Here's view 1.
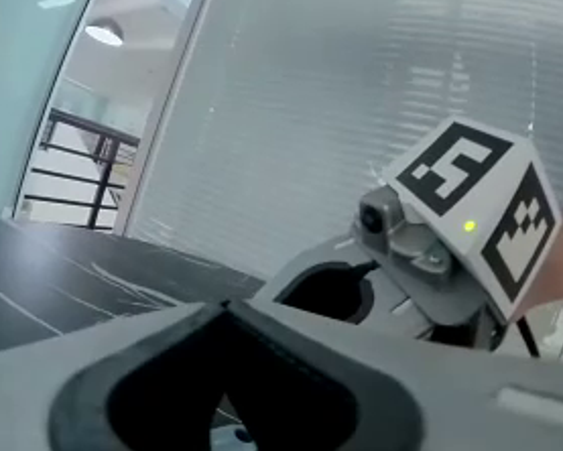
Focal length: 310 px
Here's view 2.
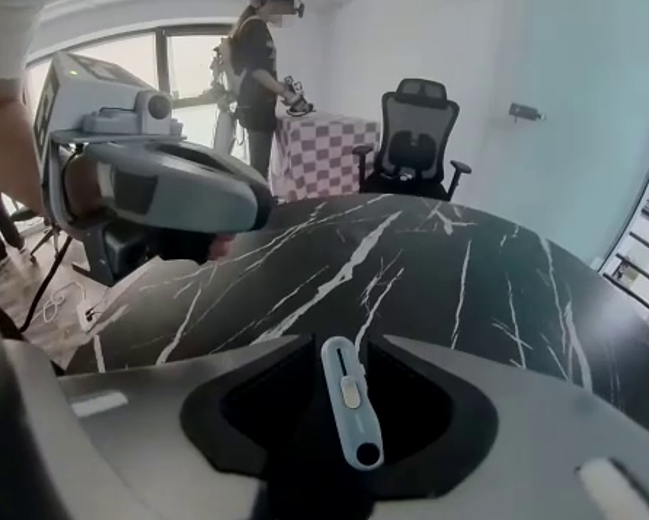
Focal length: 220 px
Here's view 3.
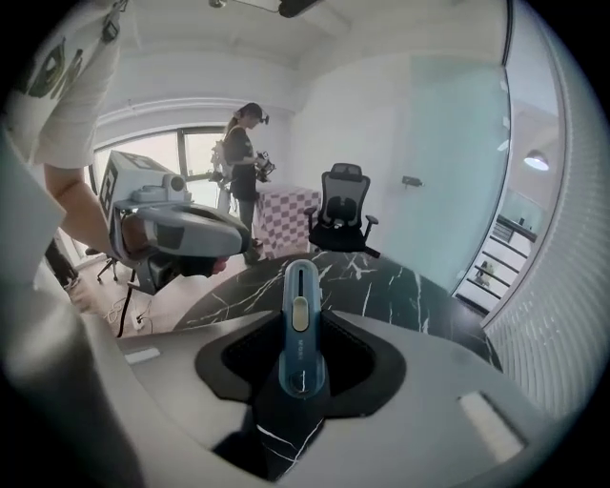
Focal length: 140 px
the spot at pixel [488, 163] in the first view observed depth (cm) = 14
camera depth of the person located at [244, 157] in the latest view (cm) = 113
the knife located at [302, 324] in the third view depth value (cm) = 10
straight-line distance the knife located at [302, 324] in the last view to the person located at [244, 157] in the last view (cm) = 142
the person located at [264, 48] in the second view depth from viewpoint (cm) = 89
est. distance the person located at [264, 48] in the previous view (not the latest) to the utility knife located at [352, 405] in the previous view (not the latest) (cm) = 152
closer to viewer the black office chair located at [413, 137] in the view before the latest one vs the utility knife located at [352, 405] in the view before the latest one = utility knife
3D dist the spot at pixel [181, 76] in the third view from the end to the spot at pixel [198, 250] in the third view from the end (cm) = 55
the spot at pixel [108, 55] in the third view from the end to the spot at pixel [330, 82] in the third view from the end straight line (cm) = 208
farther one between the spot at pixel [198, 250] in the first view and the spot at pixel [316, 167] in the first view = spot at pixel [198, 250] in the first view
